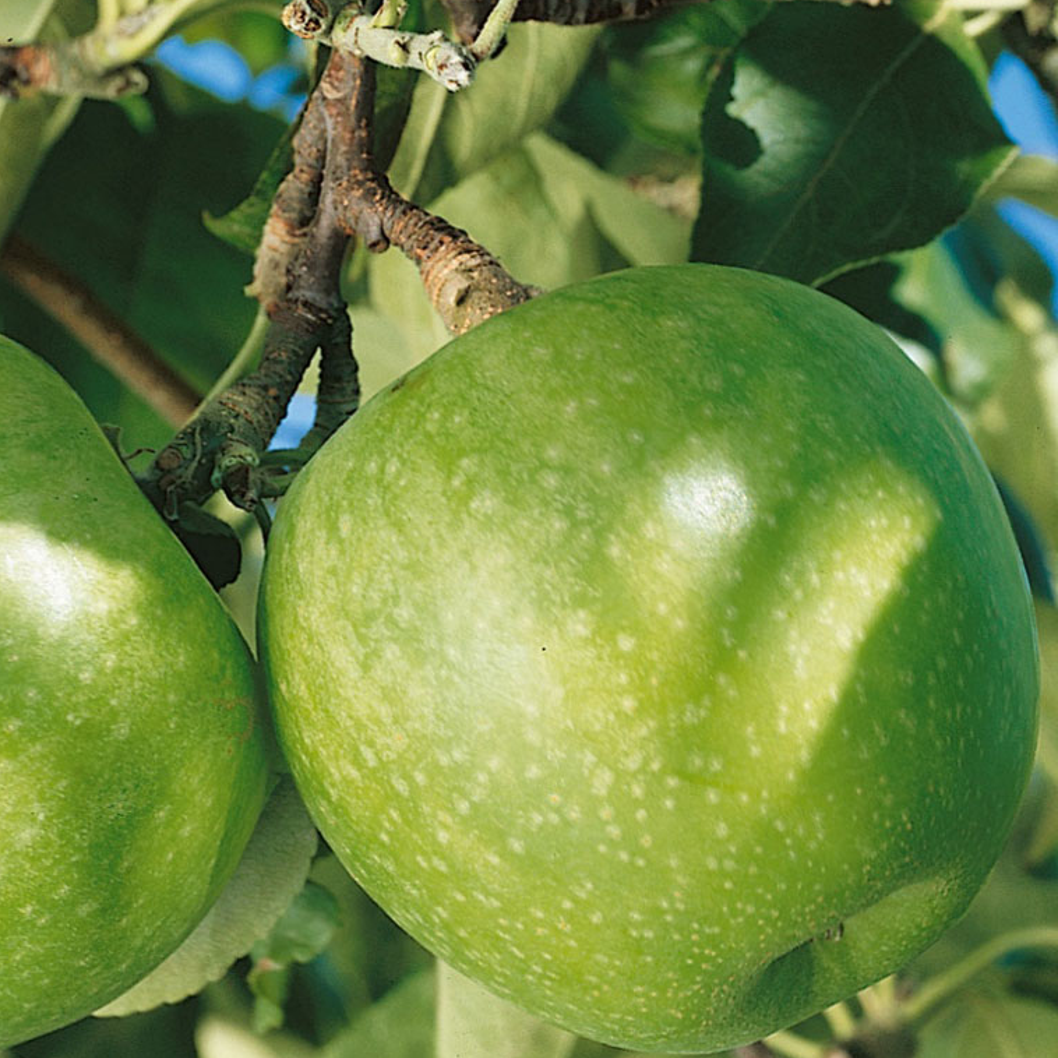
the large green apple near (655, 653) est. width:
66 mm.
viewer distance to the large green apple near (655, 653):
194 mm.
